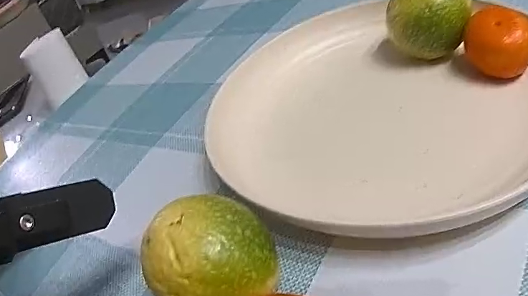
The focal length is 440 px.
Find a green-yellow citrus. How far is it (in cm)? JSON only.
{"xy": [428, 19], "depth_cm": 21.5}
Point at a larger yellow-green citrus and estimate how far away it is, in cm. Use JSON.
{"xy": [208, 257], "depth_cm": 14.3}
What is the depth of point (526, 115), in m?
0.191
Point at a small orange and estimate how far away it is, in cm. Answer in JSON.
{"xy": [500, 42], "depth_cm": 19.5}
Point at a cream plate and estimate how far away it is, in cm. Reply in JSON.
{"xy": [339, 151], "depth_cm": 21.5}
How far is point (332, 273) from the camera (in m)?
0.171
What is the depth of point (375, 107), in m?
0.230
